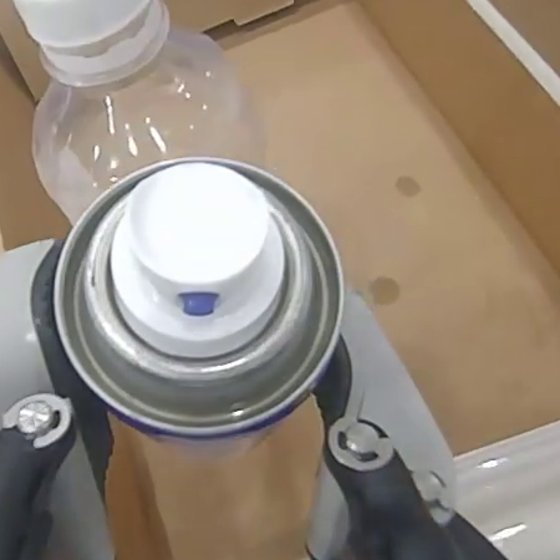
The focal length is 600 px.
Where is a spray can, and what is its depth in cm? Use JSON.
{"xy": [199, 289], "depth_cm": 8.9}
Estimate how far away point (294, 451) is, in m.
0.246
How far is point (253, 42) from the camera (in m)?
0.355
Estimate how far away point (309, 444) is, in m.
0.245
